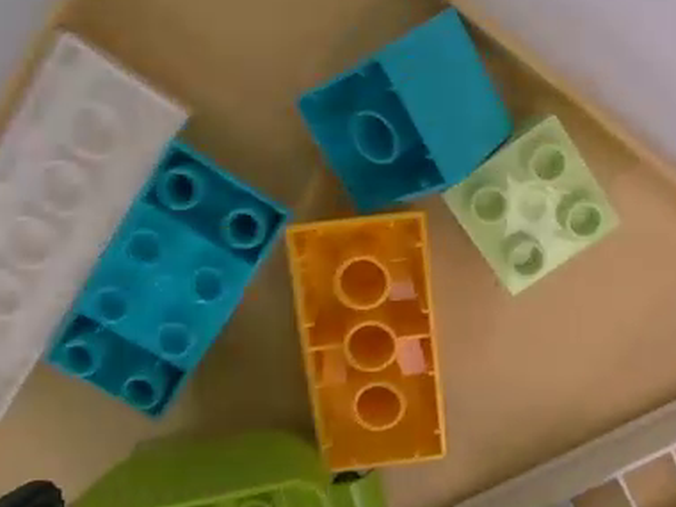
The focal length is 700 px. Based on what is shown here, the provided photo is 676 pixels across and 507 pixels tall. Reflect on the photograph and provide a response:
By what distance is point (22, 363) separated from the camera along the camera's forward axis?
0.605 feet

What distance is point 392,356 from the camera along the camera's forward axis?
0.170 m

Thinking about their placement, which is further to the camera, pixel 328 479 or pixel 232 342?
pixel 232 342

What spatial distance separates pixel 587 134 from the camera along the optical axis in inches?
6.83

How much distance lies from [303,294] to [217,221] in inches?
1.05

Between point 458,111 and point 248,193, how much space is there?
0.171 feet

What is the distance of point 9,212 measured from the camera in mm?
176

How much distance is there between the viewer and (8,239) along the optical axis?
177 millimetres

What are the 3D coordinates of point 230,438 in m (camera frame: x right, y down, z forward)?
(-0.030, 0.053, 0.201)

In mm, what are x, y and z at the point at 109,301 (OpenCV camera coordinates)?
(-55, 12, 173)

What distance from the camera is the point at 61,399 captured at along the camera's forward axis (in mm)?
202

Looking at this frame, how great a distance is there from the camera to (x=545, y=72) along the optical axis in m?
0.164

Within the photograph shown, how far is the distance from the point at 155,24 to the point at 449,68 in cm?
7.3

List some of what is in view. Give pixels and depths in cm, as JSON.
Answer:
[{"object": "orange block", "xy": [367, 340], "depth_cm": 17.4}]

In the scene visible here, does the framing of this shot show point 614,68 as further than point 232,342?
No

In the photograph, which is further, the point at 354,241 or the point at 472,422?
the point at 472,422

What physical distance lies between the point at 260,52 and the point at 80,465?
129mm

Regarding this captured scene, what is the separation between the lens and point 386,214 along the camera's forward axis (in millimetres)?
159
